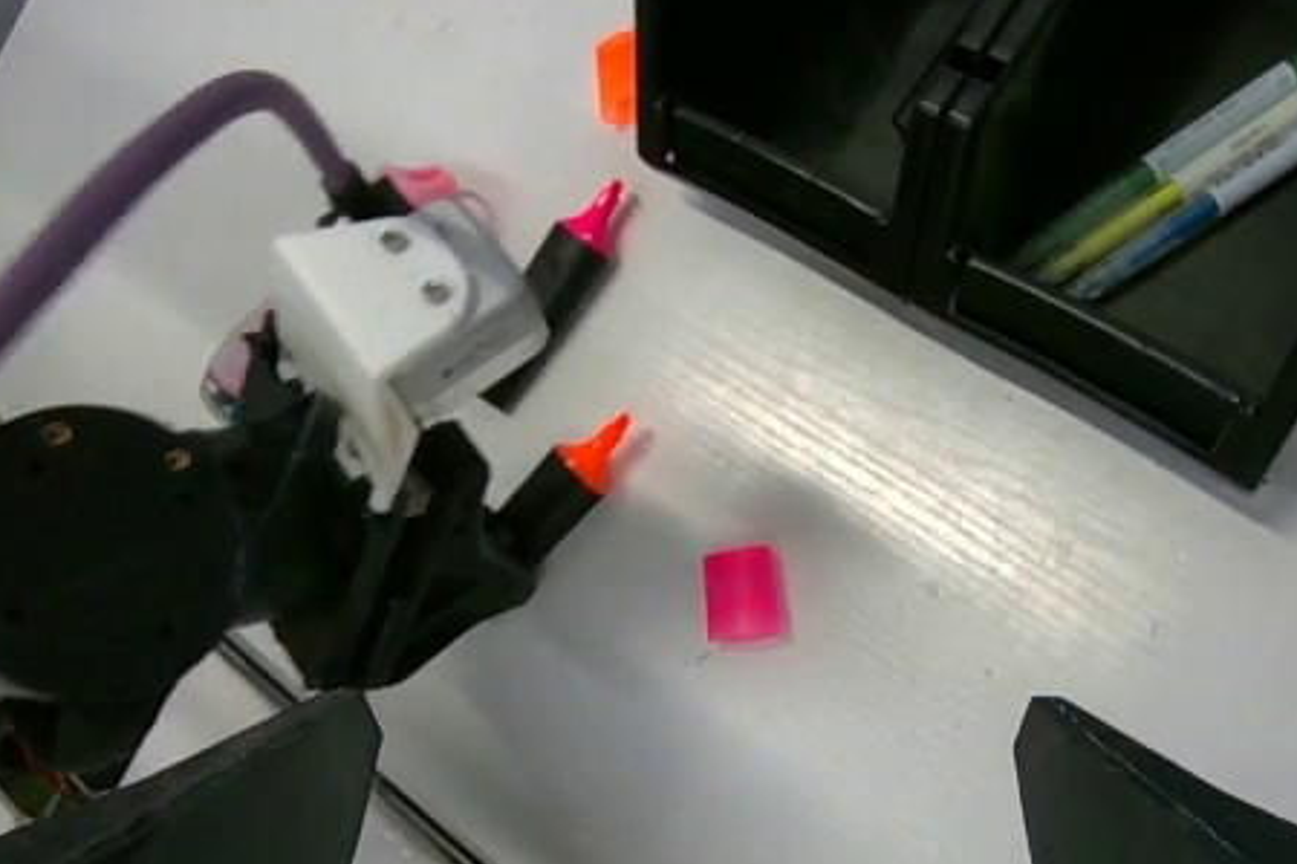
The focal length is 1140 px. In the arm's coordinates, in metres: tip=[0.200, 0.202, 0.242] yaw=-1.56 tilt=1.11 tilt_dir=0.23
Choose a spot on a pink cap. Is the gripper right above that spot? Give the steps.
Pink cap: pixel (743, 579)
Where the gripper would land: (1016, 767)
Gap right in the picture ≈ -0.086 m
Gap up in the picture ≈ 0.064 m
Picture right, in the arm's axes = (cos(yaw), sin(yaw)) = (cos(-1.56), sin(-1.56)) = (0.011, -1.000)
Picture up, in the arm's axes = (-sin(yaw), cos(yaw)) = (1.000, 0.011)
Move = gap right × picture right + gap up × picture up = -0.086 × (0.011, -1.000) + 0.064 × (1.000, 0.011) = (0.063, 0.087) m
Goal = tip + move = (0.200, 0.202) + (0.063, 0.087) = (0.263, 0.289) m
Distance to move = √(0.063² + 0.087²) = 0.107 m
Lined up (within 0.02 m)? 0.107 ≥ 0.02, so no
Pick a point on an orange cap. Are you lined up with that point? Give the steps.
Orange cap: pixel (587, 458)
Where the gripper would land: (1016, 767)
Gap right in the picture ≈ -0.149 m
Gap up in the picture ≈ 0.115 m
Picture right, in the arm's axes = (cos(yaw), sin(yaw)) = (cos(-1.56), sin(-1.56)) = (0.011, -1.000)
Picture up, in the arm's axes = (-sin(yaw), cos(yaw)) = (1.000, 0.011)
Move = gap right × picture right + gap up × picture up = -0.149 × (0.011, -1.000) + 0.115 × (1.000, 0.011) = (0.113, 0.150) m
Goal = tip + move = (0.200, 0.202) + (0.113, 0.150) = (0.313, 0.352) m
Distance to move = √(0.113² + 0.150²) = 0.188 m
Lined up (within 0.02 m)? 0.188 ≥ 0.02, so no
